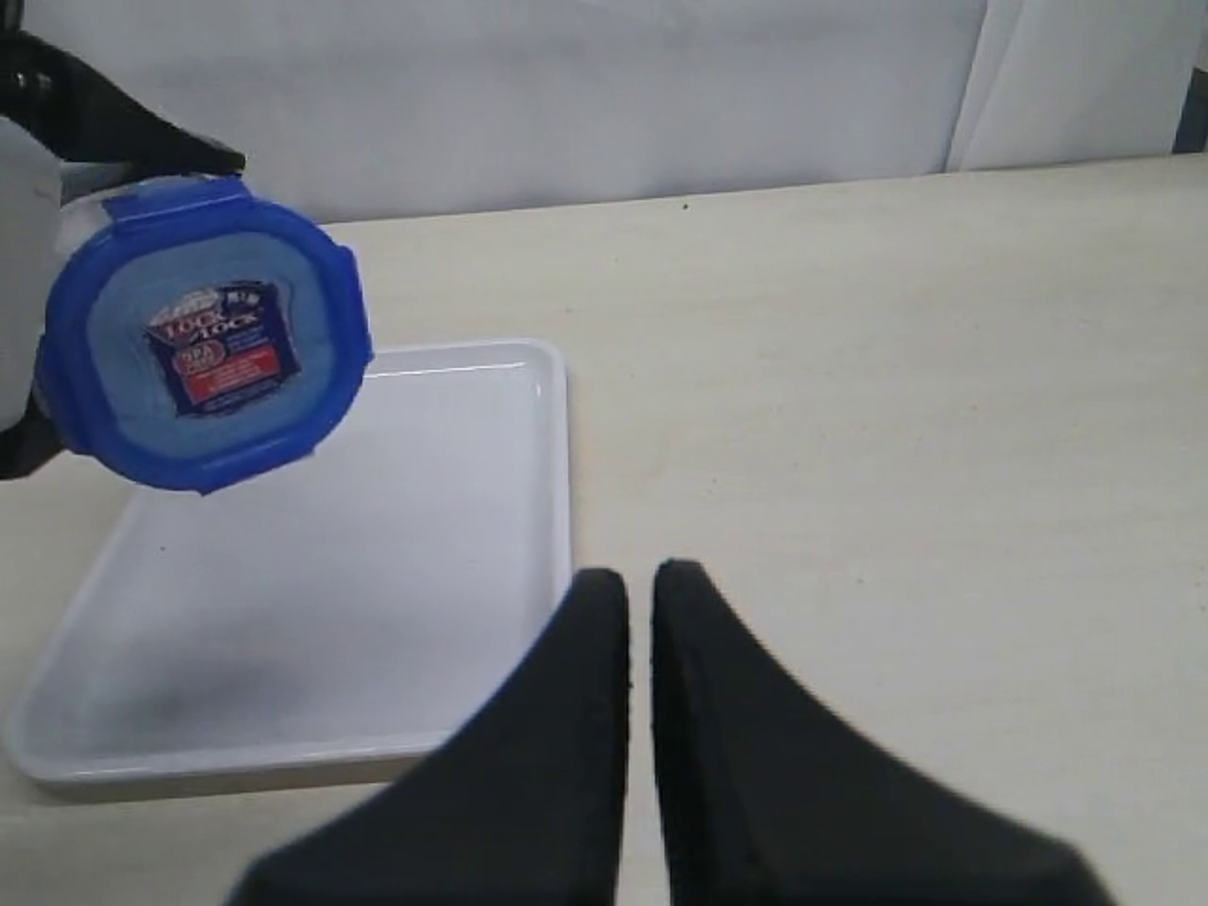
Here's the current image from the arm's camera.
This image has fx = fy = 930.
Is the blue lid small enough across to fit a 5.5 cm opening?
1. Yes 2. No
2
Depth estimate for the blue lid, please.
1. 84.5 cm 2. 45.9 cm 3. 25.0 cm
3
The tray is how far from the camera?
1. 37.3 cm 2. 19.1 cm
1
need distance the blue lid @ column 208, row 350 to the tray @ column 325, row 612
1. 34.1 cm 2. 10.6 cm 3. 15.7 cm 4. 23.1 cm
3
